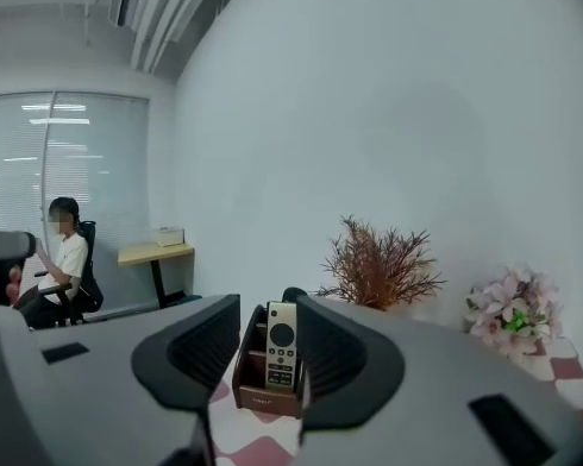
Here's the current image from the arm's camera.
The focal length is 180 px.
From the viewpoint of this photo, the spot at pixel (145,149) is 1.341m away.
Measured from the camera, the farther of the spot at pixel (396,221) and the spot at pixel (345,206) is the spot at pixel (345,206).
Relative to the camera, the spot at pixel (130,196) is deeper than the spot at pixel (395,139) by 0.966m.
